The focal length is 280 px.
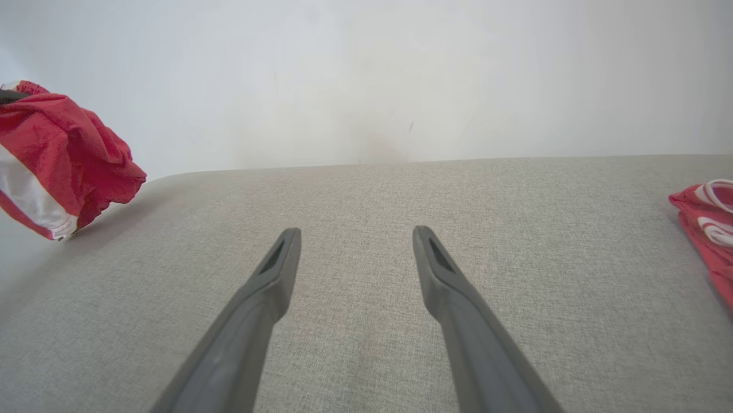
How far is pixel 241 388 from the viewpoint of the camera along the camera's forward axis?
0.201 ft

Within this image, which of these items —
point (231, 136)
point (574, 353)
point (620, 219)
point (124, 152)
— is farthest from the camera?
point (231, 136)

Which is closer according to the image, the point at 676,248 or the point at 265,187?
the point at 676,248

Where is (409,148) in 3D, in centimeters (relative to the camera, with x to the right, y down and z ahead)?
(8.5, -15.6, 56.5)

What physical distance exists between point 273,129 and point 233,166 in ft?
0.59

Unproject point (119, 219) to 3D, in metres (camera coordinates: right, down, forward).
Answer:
(-0.364, -0.010, 0.400)

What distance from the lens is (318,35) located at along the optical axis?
1.626 ft

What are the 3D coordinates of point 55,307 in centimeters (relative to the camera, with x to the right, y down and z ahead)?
(-31.3, 8.2, 26.3)

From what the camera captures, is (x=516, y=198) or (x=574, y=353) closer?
(x=574, y=353)

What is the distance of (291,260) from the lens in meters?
0.10

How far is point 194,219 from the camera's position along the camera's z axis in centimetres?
34.1

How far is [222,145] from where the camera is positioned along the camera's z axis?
70.3 centimetres

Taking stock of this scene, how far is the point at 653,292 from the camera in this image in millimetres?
162

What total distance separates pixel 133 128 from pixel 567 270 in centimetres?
102.4

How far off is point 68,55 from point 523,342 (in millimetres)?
1136

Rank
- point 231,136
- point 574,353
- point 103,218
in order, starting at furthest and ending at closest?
point 231,136 → point 103,218 → point 574,353

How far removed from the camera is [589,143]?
1.529 feet

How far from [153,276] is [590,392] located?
13.55 inches

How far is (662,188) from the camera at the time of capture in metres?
0.24

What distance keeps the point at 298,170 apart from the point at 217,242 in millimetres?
198

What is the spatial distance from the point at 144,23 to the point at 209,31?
172 millimetres

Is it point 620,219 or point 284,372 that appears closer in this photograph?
point 284,372

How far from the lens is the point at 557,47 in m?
0.41
